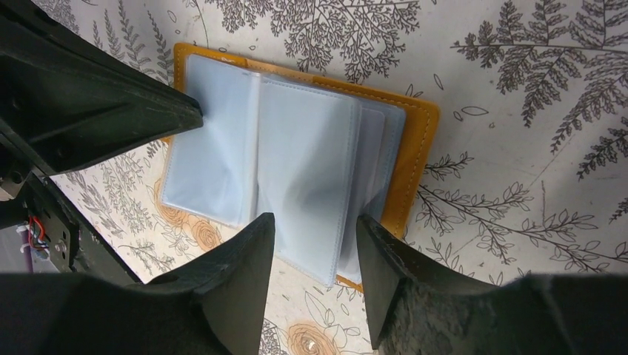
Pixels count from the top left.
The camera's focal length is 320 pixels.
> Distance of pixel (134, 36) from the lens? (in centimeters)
The depth is 20.9 centimeters.
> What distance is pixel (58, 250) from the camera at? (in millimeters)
About 358 millimeters.
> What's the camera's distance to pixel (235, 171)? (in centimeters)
Close to 18.4 centimeters.
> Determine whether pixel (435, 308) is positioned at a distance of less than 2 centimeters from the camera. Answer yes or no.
No.
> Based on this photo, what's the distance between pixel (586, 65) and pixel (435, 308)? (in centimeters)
The distance is about 10.4 centimeters.
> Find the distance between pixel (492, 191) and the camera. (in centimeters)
Somewhere near 12.8 centimeters.
